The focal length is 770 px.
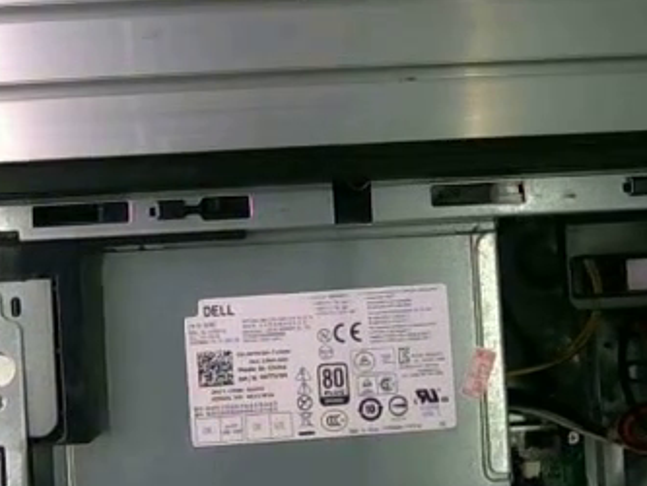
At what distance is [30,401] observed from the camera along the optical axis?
0.199m

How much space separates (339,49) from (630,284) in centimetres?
20.4

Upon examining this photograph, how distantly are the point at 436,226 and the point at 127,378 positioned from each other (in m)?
0.100

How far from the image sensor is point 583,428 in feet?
1.236

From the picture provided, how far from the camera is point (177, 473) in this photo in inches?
8.49

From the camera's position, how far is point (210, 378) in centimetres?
21.9

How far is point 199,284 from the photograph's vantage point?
220 mm

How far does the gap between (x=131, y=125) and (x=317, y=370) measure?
20.3 centimetres

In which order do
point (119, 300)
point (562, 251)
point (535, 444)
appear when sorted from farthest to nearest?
point (535, 444), point (562, 251), point (119, 300)

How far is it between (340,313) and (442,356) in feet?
0.106

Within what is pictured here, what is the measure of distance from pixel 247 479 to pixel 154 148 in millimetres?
206

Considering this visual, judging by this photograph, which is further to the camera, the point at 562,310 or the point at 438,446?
the point at 562,310

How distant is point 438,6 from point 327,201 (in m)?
0.224

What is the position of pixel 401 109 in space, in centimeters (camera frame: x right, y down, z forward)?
(3.8, -6.6, 40.0)

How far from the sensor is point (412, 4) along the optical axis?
0.405m

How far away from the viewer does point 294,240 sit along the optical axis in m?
0.225

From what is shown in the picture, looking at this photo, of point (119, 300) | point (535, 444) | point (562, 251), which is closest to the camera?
point (119, 300)

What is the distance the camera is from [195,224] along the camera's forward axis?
0.213m

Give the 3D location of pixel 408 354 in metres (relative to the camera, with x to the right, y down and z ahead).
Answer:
(0.024, 0.033, 0.229)

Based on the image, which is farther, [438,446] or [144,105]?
[144,105]

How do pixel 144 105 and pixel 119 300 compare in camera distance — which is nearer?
pixel 119 300

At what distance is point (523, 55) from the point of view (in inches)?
16.22

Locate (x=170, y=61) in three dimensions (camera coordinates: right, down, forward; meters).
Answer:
(-0.077, -0.091, 0.383)
